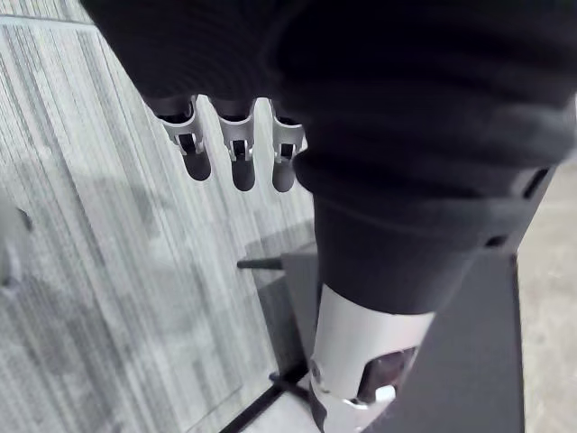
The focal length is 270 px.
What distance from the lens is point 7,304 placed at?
46.2 cm

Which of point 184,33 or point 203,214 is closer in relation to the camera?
point 184,33

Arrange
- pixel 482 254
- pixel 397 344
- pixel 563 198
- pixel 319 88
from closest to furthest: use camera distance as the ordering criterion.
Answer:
pixel 319 88 < pixel 397 344 < pixel 482 254 < pixel 563 198

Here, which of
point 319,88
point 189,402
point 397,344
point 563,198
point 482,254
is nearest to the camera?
point 319,88

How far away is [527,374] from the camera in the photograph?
0.34m

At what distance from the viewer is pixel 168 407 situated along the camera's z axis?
632 millimetres

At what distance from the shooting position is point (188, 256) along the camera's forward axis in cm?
67.3

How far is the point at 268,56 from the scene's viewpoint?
6.4 cm

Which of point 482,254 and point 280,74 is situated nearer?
point 280,74

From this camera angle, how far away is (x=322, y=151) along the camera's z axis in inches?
2.66

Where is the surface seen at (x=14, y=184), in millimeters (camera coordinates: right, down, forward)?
(-488, -69, 472)

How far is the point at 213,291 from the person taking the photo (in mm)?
712

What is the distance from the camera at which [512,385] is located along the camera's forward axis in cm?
36.2

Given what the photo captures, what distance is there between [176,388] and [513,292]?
69.8cm

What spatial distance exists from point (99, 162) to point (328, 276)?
64.3 cm

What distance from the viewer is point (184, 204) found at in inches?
26.31

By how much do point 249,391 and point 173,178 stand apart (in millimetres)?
617

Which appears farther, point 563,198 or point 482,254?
point 563,198

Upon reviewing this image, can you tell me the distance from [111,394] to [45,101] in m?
0.58

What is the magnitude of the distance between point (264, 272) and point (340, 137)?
78.4cm

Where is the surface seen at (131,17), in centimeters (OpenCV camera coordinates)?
(-3.8, -4.8, 6.3)

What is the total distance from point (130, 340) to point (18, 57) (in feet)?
1.88

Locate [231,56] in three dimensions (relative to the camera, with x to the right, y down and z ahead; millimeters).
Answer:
(-16, -42, 68)
